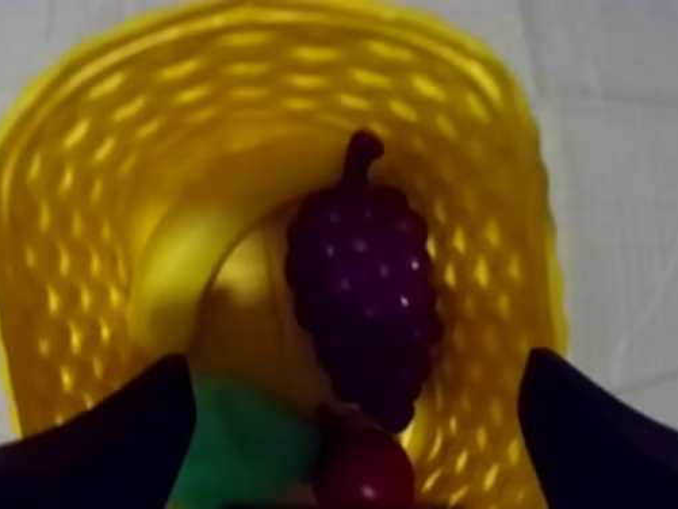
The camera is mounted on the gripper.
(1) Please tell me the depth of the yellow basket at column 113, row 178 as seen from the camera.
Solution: 18.6 cm
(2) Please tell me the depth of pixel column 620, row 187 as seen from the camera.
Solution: 27.2 cm
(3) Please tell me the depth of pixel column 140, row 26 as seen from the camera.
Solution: 14.4 cm
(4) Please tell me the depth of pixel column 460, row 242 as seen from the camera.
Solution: 20.4 cm
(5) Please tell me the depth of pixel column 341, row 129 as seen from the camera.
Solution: 21.6 cm
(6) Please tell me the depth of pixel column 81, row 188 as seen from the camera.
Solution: 17.1 cm
